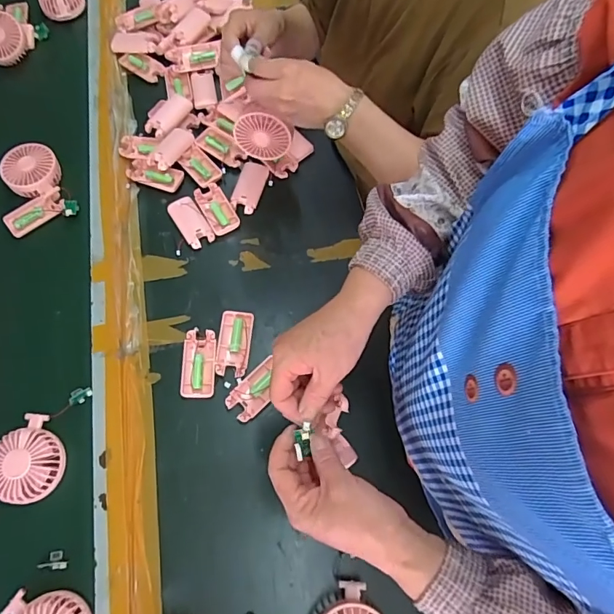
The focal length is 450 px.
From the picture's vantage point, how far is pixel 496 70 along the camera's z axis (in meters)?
0.33

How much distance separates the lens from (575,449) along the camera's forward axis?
21.0 centimetres

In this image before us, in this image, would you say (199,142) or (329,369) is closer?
(329,369)

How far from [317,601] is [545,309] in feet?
1.60

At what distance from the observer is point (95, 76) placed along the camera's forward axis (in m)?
0.78

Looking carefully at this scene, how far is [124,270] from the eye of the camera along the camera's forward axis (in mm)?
665

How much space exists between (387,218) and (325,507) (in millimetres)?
237

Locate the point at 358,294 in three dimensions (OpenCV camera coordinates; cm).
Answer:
(3.8, -1.1, 37.6)

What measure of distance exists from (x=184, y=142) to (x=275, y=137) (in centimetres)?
20.6

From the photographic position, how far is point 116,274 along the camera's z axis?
658 millimetres

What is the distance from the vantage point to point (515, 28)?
325 mm

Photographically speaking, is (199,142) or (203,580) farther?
(199,142)

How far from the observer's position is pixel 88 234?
0.69 m

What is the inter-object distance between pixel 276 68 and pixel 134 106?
448mm

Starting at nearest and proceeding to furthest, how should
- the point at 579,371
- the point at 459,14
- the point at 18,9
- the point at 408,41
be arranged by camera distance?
the point at 579,371 → the point at 459,14 → the point at 408,41 → the point at 18,9

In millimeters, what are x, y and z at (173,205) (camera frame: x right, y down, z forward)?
(-226, -168, 709)

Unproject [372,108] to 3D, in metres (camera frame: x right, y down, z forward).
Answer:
(0.075, -0.249, 0.565)

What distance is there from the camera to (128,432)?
57.7cm

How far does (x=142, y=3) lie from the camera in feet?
2.92

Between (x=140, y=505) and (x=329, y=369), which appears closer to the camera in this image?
(x=329, y=369)

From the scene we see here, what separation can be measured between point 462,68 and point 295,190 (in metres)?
0.32

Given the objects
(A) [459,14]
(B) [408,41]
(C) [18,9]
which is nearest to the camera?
(A) [459,14]

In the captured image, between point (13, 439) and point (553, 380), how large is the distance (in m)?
0.58
